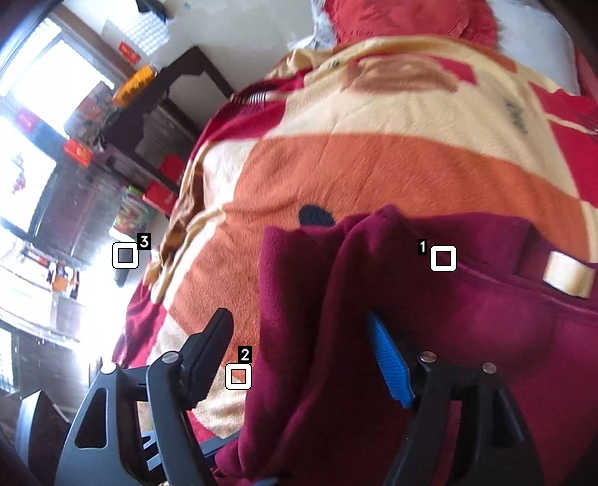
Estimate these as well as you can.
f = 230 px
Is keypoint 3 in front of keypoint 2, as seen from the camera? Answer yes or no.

No

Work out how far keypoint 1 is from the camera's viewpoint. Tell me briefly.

Depth: 10.1 cm.

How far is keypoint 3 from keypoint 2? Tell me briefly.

Best guess: 205.7 cm.

